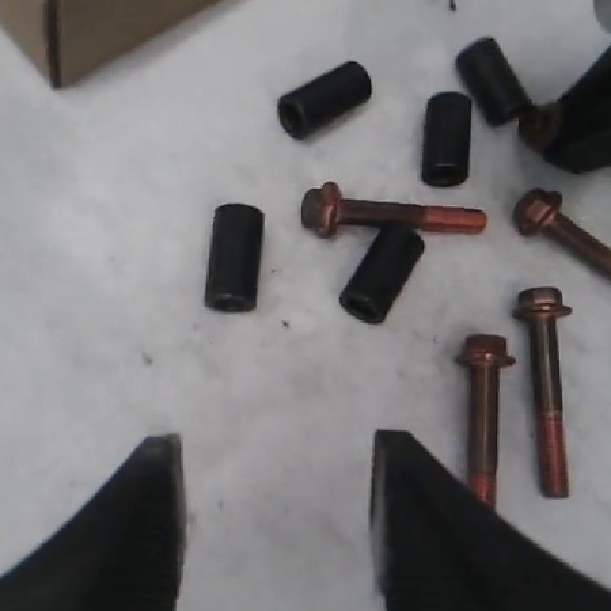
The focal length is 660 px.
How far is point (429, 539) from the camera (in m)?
0.085
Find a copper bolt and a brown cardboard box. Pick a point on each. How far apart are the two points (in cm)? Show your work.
Copper bolt: at (542, 306), depth ≈ 24.1 cm
Brown cardboard box: at (68, 37), depth ≈ 21.4 cm
Gap in the image plane ≈ 18.4 cm
Depth gap = 24.1 - 21.4 = 2.7 cm
Total distance = sqrt(gap in the image plane^2 + depth gap^2) = sqrt(18.4^2 + 2.7^2) = 18.6 cm
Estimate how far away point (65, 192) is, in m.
0.226
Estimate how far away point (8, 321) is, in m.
0.211
